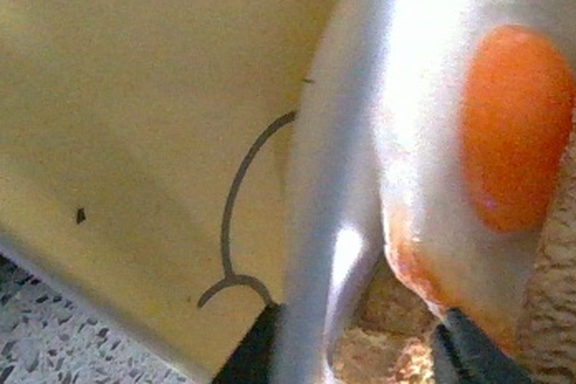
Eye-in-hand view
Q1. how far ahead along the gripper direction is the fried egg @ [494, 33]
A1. Roughly 4 centimeters ahead of the tips.

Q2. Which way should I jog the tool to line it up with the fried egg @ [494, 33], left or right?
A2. From what I can see, right.

